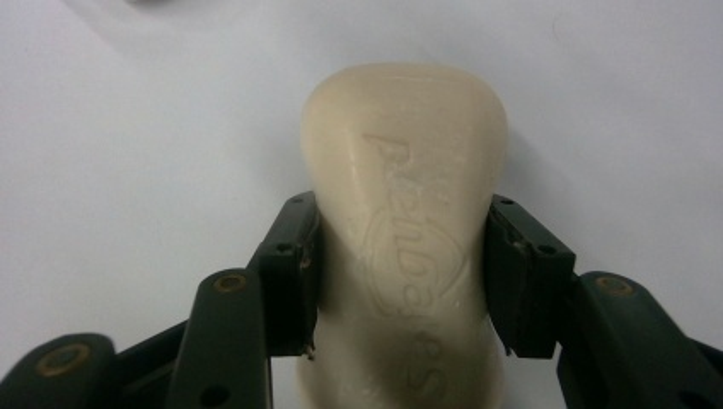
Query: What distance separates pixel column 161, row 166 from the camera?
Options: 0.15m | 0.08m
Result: 0.15m
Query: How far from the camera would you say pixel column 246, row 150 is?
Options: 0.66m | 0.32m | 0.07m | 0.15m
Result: 0.15m
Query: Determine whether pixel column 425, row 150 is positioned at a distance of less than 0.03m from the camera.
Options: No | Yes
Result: No
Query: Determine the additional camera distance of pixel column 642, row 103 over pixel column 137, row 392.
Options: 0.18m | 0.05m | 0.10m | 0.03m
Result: 0.10m
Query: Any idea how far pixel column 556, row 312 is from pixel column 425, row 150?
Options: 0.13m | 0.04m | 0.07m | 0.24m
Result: 0.04m
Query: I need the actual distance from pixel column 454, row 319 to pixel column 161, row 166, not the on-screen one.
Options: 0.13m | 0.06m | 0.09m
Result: 0.13m
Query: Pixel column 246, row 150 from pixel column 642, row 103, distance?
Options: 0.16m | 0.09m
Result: 0.16m
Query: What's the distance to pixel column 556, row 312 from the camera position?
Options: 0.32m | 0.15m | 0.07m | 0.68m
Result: 0.07m
